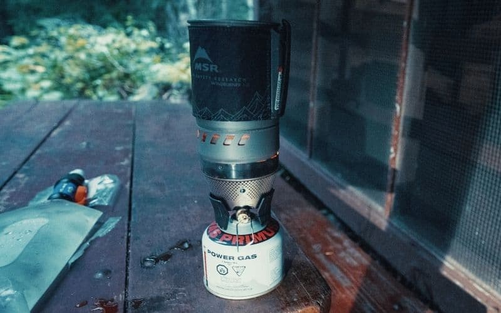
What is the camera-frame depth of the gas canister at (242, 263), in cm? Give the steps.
Edges: (202, 259), (283, 259)
True size across the line of sight: about 14.9 cm
Size in pixels = 283 - 202 = 81 px
Focal length: about 400 px
Distance from the camera = focal length * true size / size in pixels = 400 * 14.9 / 81 = 73.6 cm
